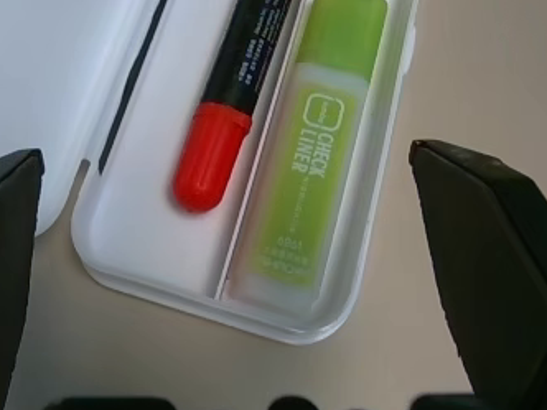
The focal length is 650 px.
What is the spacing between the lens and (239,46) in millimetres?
209

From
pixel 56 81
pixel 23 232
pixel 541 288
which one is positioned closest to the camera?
pixel 541 288

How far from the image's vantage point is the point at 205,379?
187mm

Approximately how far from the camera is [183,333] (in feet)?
0.62

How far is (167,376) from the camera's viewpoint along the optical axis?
0.19 m

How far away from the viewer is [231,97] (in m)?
0.20

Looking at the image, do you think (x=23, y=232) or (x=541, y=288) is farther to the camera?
(x=23, y=232)

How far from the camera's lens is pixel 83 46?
19.4 cm

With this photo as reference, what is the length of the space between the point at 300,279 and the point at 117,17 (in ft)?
0.34

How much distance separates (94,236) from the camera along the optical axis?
19.3 centimetres

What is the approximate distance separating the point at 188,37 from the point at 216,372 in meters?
0.11

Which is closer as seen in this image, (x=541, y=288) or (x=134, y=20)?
(x=541, y=288)

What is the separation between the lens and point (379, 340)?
7.78 inches

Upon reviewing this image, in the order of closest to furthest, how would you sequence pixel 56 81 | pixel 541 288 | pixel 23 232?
1. pixel 541 288
2. pixel 23 232
3. pixel 56 81

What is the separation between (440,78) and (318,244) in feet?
0.26

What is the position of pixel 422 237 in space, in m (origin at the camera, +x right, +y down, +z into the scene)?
(0.045, 0.010, 0.210)

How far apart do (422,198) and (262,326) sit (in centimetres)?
8.5

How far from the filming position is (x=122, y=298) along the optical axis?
7.53 inches

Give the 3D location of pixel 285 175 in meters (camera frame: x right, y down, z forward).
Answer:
(0.004, -0.009, 0.200)

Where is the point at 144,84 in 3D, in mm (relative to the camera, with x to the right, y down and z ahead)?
(-43, -40, 211)

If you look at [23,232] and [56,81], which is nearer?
[23,232]

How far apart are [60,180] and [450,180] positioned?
121mm

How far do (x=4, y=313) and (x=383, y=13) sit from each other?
17.4cm
